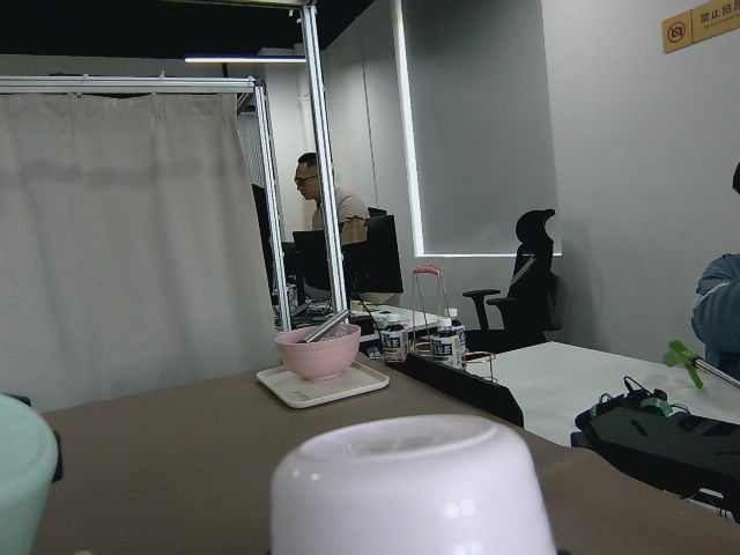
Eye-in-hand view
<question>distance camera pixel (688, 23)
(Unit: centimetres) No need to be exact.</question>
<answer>240 cm</answer>
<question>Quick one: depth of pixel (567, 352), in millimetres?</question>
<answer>1578 mm</answer>
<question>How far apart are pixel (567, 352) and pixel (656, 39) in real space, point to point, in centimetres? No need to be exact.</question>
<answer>184 cm</answer>
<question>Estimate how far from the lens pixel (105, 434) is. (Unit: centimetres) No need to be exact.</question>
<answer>99 cm</answer>
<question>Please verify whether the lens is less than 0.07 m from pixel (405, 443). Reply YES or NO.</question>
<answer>NO</answer>
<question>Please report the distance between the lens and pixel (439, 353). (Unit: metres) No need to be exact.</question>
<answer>1.14 m</answer>
